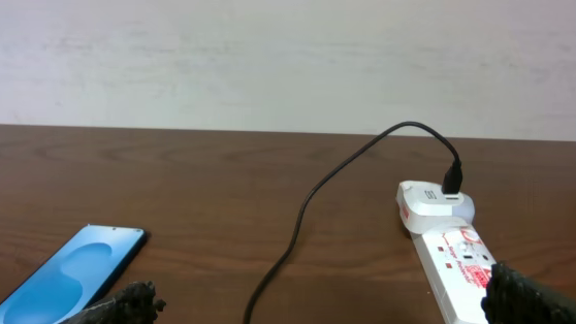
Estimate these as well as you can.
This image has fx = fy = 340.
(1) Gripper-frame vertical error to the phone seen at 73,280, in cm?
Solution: 13.2 down
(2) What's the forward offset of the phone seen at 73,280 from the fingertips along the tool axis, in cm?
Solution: 16.3
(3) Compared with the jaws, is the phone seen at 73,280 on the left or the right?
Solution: left
